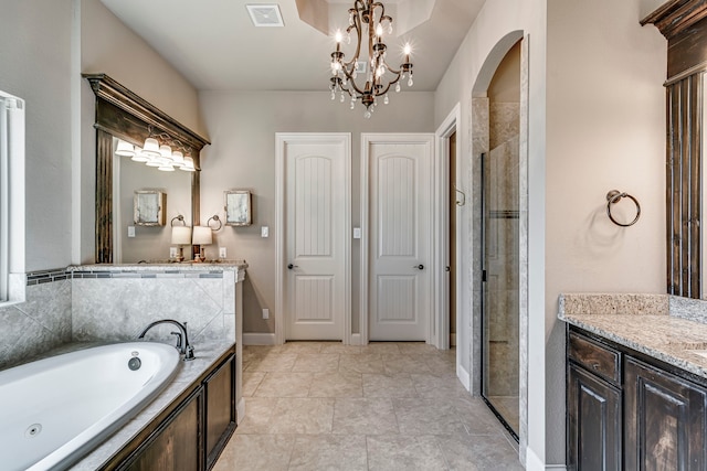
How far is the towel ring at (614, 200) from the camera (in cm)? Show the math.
Edge pixels: (623, 192), (623, 227)
True size ≈ 17.1 cm
Apparent size = 227 - 192 = 35 px
Focal length ≈ 340 px
Distance = focal length * true size / apparent size = 340 * 17.1 / 35 = 166.1 cm
